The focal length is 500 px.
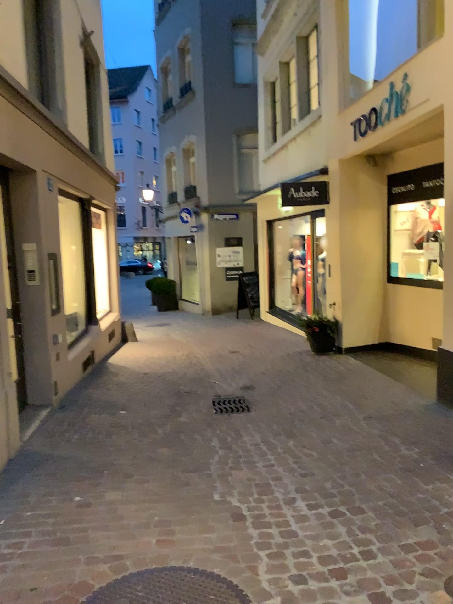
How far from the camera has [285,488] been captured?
3088 mm

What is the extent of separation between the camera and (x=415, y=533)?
8.23 feet

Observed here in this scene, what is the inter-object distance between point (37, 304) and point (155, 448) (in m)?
1.55

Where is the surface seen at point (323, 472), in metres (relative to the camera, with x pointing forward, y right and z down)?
(3.30, 0.64, 1.16)

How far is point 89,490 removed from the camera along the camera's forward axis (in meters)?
3.09

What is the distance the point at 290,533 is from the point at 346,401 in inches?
91.4

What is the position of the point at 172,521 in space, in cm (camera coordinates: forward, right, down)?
(270, -29, 122)

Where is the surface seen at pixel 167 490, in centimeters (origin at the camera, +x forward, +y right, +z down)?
(308, -36, 120)

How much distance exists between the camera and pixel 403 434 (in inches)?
152

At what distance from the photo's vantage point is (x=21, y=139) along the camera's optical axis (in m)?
4.38

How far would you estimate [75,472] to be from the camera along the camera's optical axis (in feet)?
11.1

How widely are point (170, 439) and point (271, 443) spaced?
814mm

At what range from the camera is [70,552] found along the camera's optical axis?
242cm

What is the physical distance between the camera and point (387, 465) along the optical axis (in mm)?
3359

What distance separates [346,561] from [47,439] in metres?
2.62

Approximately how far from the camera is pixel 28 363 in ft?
13.6
